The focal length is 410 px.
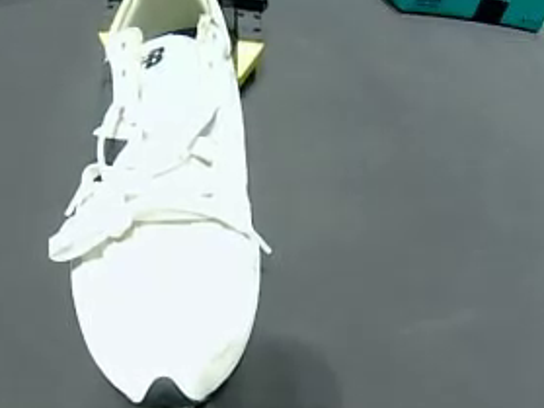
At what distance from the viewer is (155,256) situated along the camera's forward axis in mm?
183

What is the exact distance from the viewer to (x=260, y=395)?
0.21 meters

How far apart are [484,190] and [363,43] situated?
185 millimetres

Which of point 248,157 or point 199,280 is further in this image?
point 248,157

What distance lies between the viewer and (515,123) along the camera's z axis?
37.8 cm

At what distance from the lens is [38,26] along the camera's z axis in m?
0.37

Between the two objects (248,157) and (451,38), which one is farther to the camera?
(451,38)

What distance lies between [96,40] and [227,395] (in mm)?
341

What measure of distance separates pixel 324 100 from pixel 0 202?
26.7cm

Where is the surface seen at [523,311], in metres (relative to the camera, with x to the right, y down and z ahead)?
(0.197, 0.068, 0.267)

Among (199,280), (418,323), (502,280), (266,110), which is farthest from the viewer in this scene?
(266,110)

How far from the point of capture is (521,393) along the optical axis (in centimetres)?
23.5

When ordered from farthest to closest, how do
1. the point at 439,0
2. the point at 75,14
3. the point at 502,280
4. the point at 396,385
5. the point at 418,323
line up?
the point at 439,0
the point at 75,14
the point at 502,280
the point at 418,323
the point at 396,385

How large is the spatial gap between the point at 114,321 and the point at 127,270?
0.081 feet

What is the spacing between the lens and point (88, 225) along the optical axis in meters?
0.18

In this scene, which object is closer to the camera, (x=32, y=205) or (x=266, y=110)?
(x=32, y=205)

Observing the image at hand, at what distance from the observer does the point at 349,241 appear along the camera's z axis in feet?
0.90

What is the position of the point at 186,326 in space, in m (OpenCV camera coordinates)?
(-0.038, 0.055, 0.175)

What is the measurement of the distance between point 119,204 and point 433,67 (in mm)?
355

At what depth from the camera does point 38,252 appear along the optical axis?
23.9 centimetres

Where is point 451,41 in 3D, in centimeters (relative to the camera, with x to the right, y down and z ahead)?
(21.9, -19.9, 43.5)

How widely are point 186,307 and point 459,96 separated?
34.5cm

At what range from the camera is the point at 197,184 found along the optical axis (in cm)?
19.8
